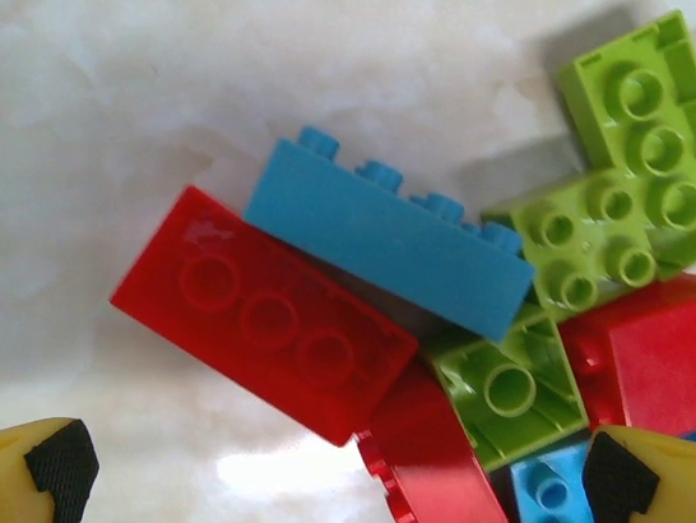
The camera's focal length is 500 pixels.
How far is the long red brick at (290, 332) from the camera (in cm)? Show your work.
Physical size ≈ 6.6 cm
Endpoints: (148, 242), (386, 393)
Size in the image = √((386 - 148)² + (393 - 242)²) = 282 px
Depth = focal length · physical size / size in the image = 500 · 6.6 / 282 = 11.7 cm
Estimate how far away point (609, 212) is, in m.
0.124
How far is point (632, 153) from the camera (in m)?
0.133
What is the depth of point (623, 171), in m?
0.137
